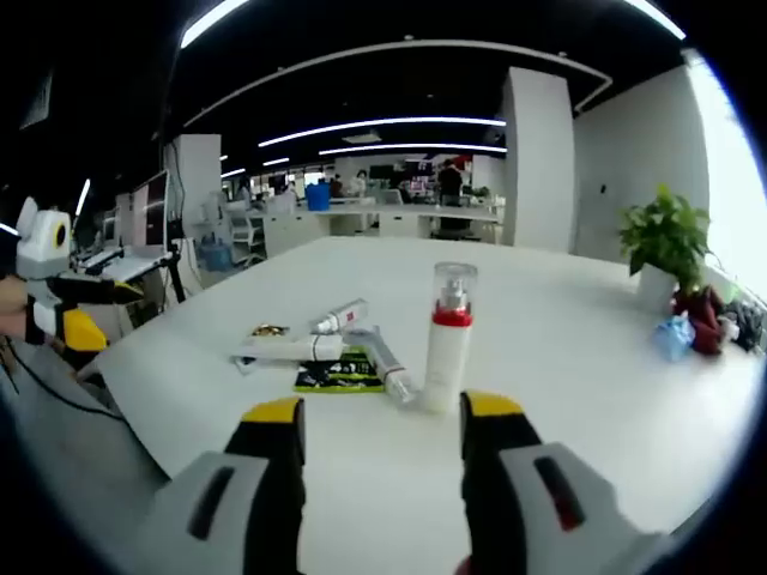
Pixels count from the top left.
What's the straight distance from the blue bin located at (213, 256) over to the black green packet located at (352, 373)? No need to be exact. ~3697 millimeters
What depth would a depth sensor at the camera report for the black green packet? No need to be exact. ~324 millimeters
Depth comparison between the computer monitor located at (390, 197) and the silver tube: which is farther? the computer monitor
